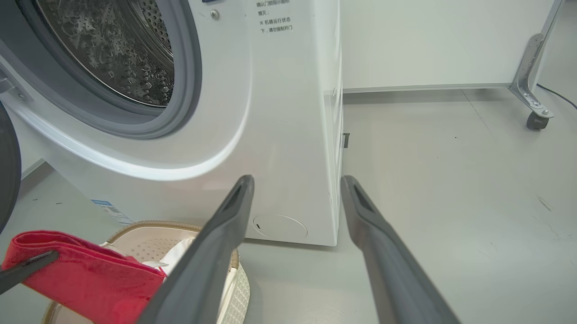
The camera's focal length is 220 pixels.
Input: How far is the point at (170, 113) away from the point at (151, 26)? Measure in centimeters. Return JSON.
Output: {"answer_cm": 37.5}
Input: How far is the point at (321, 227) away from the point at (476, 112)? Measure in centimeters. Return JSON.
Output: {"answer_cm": 64.1}
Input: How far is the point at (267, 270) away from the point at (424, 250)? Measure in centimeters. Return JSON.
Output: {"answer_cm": 28.2}
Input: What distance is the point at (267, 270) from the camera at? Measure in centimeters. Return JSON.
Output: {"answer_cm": 41.4}
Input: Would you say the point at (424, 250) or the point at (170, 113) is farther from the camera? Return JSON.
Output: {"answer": "point at (424, 250)"}
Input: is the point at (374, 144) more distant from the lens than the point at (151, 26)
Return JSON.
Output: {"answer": true}
